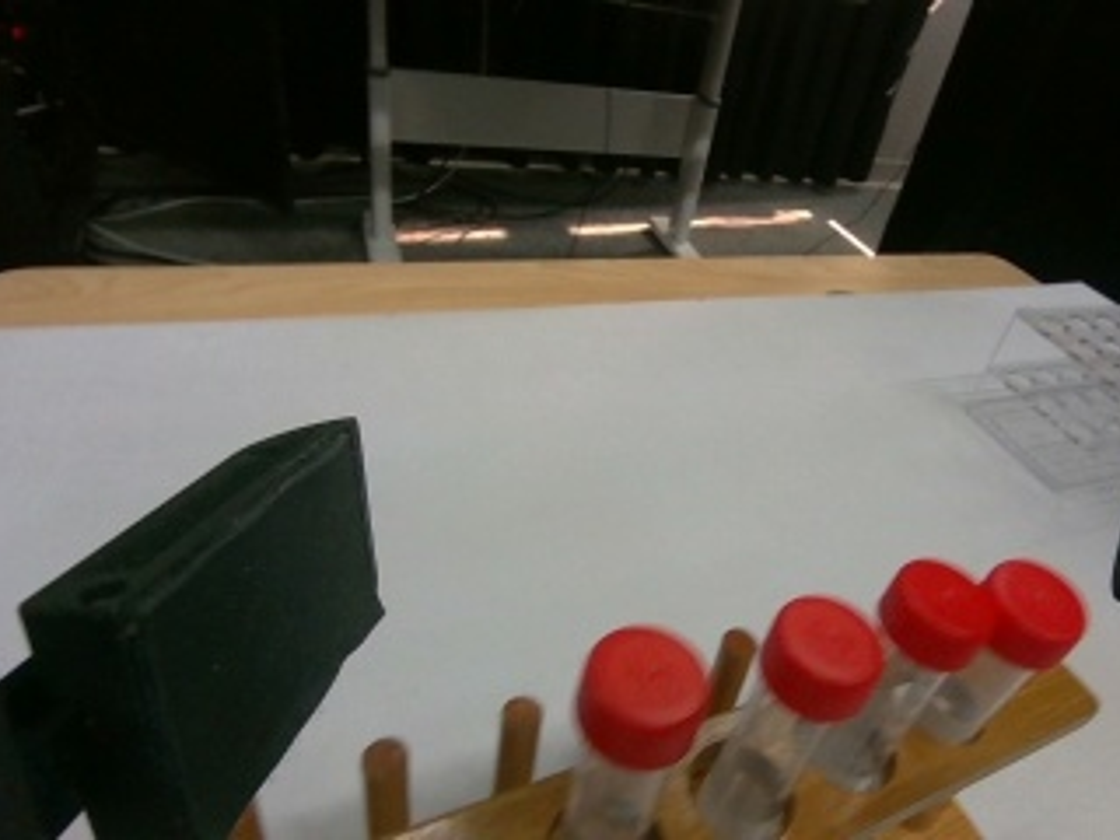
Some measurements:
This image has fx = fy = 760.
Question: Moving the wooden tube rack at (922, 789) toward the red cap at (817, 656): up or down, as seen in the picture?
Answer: up

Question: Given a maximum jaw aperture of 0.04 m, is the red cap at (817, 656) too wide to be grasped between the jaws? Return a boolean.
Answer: false

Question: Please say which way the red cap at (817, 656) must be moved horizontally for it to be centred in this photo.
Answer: left

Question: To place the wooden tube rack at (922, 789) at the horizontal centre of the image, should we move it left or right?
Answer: left

